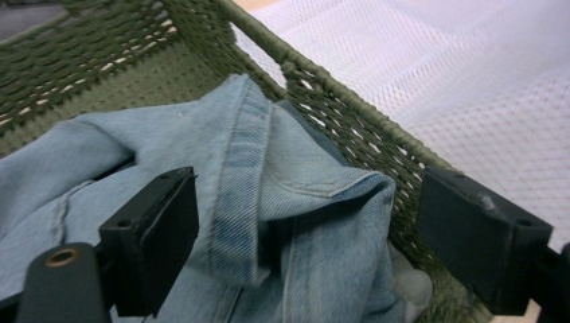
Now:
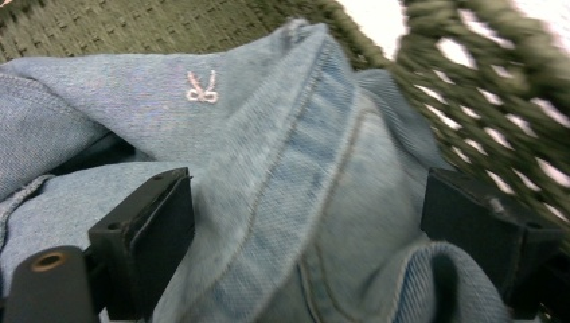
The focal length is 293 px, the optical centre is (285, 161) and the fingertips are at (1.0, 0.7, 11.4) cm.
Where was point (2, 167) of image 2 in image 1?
[66, 173]
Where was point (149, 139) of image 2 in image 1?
[155, 153]
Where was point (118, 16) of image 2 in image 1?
[138, 93]
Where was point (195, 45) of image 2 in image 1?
[186, 101]
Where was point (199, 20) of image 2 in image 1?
[191, 92]
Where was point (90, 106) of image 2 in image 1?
[121, 136]
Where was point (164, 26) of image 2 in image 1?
[169, 96]
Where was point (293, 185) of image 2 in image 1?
[243, 156]
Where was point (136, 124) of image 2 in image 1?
[147, 144]
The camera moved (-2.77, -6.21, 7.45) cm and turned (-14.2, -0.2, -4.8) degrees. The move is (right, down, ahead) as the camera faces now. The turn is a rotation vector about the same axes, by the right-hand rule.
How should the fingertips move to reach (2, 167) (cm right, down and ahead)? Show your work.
Same point in image 1: (66, 173)
Lens distortion: small
Without the rotation = (66, 173) rotated by (14.2, 0.2, 4.8) degrees = (64, 81)
Shift in y = 81 - 167 = -86 px
Pixels from centre = 81 - 161 = -80 px
Depth = (focal length * move down - pixels from centre * move ahead) / shift = (293 * (-6.21) - (-80) * 7.45) / (-86) = (-1819.53 - (-596)) / (-86) = -1223.53 / (-86) = 14.2 cm
Right of the camera: about -13.9 cm
Down from the camera: about 0.3 cm
From the fingertips = (right, down, depth) - fingertips = (-13.9, 0.3, 14.2) - (1.0, 0.7, 11.4) = (-14.9, -0.4, 2.8) cm
If I closed now, would that point be between the fingertips? no
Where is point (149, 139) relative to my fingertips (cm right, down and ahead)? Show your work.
Same point in image 1: (155, 153)
Lens distortion: small
Without the rotation = (155, 153) rotated by (14.2, 0.2, 4.8) degrees = (155, 67)
Shift in y = 67 - 139 = -72 px
Pixels from centre = 67 - 161 = -94 px
Depth = (focal length * move down - pixels from centre * move ahead) / shift = (293 * (-6.21) - (-94) * 7.45) / (-72) = (-1819.53 - (-700.3)) / (-72) = -1119.23 / (-72) = 15.5 cm
Right of the camera = (x - centre x) * depth / focal length = (149 - 285) * 15.5 / 293 = -7.2 cm
Down from the camera = (y - centre y) * depth / focal length = (139 - 161) * 15.5 / 293 = -1.2 cm
From the fingertips = (right, down, depth) - fingertips = (-7.2, -1.2, 15.5) - (1.0, 0.7, 11.4) = (-8.2, -1.9, 4.1) cm
If I closed now, would that point be between the fingertips? no
